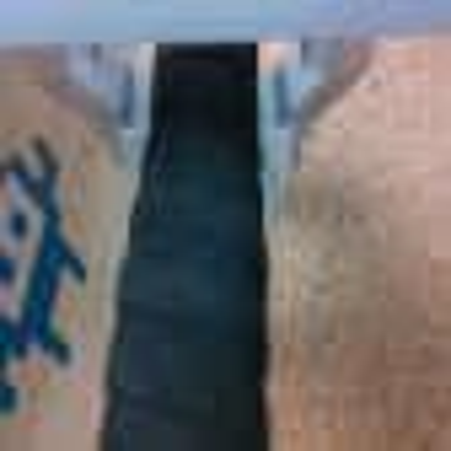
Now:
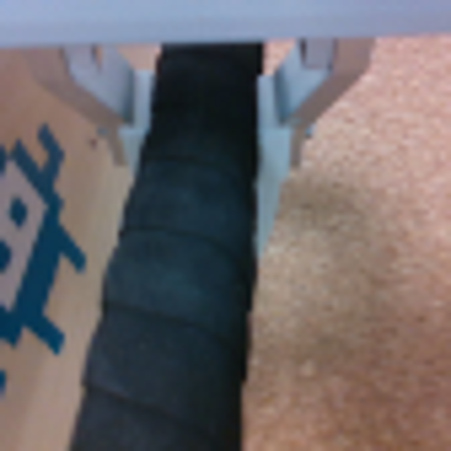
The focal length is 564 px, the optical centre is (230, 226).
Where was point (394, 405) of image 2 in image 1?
[329, 406]
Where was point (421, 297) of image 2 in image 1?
[355, 299]
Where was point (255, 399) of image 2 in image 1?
hidden
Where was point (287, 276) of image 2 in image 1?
hidden
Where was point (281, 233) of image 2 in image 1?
hidden
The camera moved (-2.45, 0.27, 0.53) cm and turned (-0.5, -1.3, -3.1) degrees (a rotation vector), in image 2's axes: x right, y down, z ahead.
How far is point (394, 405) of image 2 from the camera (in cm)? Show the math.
Same point in image 1: (329, 406)
Lens distortion: small
Corrected for the turn = (329, 406) rotated by (0.5, 1.3, 3.1) degrees = (332, 407)
Parallax in x = 332 - 394 = -62 px
Pixels from centre = 332 - 230 = 102 px
Depth = (focal length * move right - pixels from centre * move ahead) / parallax = (564 * (-2.45) - 102 * 0.53) / (-62) = (-1381.8 - 54.06) / (-62) = -1435.86 / (-62) = 23.2 cm
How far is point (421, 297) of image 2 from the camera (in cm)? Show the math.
Same point in image 1: (355, 299)
Lens distortion: small
Corrected for the turn = (355, 299) rotated by (0.5, 1.3, 3.1) degrees = (364, 301)
Parallax in x = 364 - 421 = -57 px
Pixels from centre = 364 - 230 = 134 px
Depth = (focal length * move right - pixels from centre * move ahead) / parallax = (564 * (-2.45) - 134 * 0.53) / (-57) = (-1381.8 - 71.02) / (-57) = -1452.82 / (-57) = 25.5 cm
